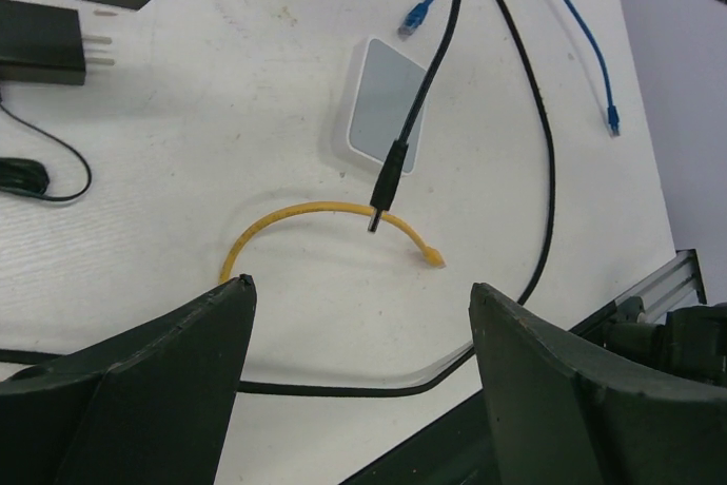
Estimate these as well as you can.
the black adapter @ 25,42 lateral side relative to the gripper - Left
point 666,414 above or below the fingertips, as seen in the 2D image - Below
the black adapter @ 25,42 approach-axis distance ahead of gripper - 13.8 cm
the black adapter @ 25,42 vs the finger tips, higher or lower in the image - Higher
